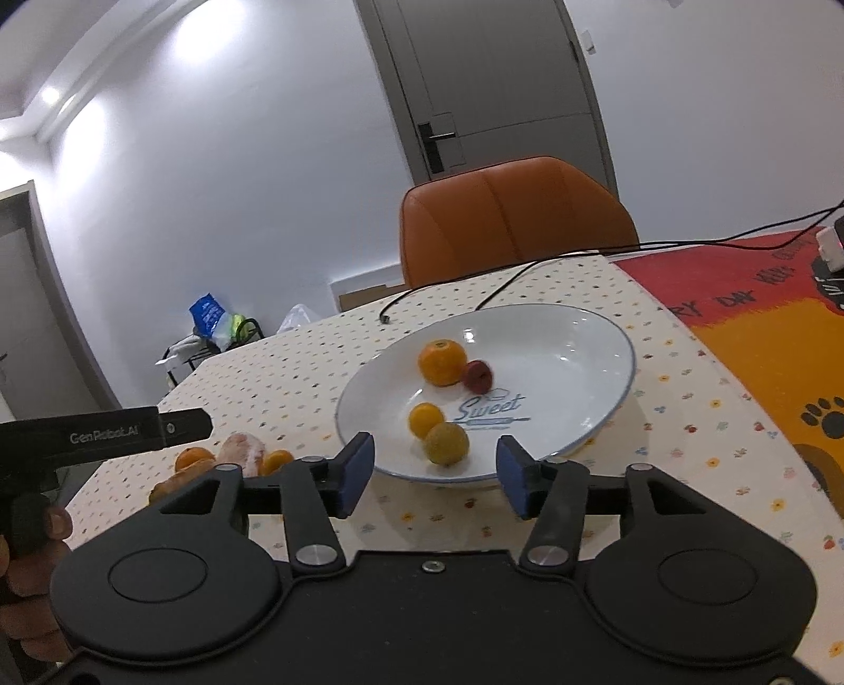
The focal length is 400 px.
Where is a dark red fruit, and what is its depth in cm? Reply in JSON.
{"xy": [479, 375], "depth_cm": 29.4}
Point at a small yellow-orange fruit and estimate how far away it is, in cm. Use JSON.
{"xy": [426, 419], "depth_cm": 25.8}
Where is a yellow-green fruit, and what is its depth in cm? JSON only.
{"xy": [447, 444], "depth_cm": 23.2}
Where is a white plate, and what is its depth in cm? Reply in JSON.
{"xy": [581, 348], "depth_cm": 28.5}
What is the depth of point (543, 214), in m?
0.723
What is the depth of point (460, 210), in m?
0.694
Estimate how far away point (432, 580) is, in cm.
5.2
